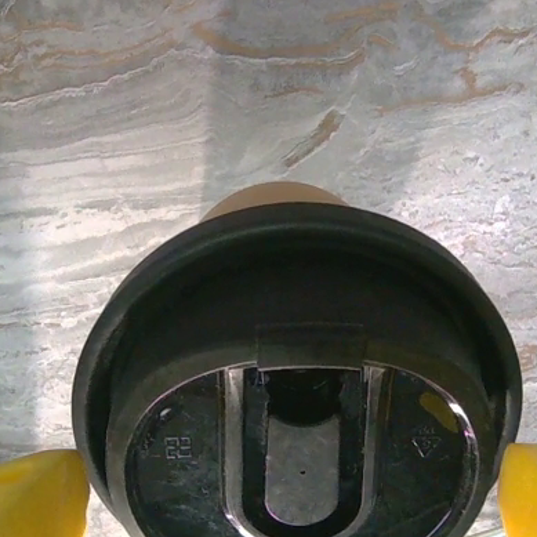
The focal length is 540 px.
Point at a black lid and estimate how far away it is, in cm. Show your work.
Pixel: (298, 383)
Edges: (105, 310), (486, 490)
Size in the image = √((486 − 105)² + (490 − 310)²) = 421 px
Physical size ≈ 7.4 cm
Distance from the camera = focal length × physical size ÷ size in the image = 540 × 7.4 ÷ 421 = 9.5 cm
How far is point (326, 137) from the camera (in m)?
0.177
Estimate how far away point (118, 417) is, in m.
0.089
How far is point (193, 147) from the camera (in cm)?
17.6
